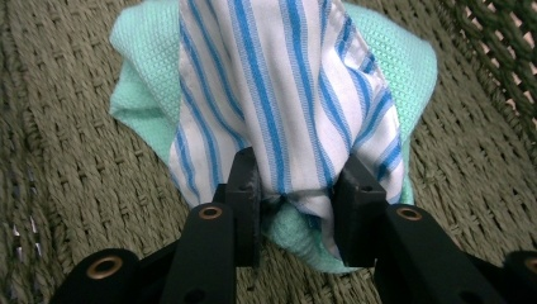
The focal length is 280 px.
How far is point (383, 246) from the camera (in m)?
0.071
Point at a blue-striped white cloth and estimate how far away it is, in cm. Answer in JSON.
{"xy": [285, 91], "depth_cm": 7.9}
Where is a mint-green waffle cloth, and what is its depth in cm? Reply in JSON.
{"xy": [145, 38], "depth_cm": 11.3}
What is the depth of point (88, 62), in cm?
16.2
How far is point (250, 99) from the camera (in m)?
0.081
